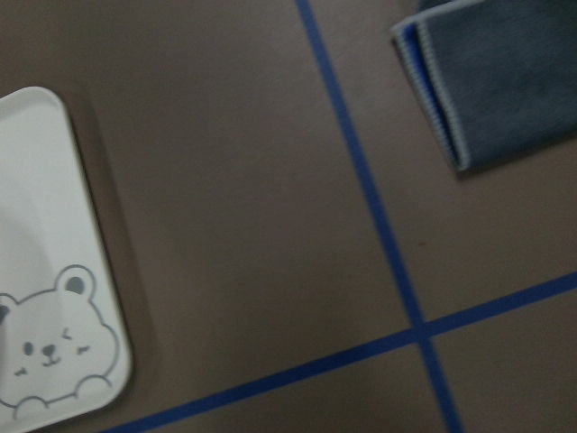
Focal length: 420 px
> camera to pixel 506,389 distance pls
27 cm.
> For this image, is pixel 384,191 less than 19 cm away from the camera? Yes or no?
no
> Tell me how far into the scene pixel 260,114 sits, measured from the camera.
Maybe 32 cm.
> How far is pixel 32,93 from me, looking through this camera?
35 cm or so.
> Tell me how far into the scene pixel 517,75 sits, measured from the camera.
Estimated at 28 cm.
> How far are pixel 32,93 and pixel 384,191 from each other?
30 cm
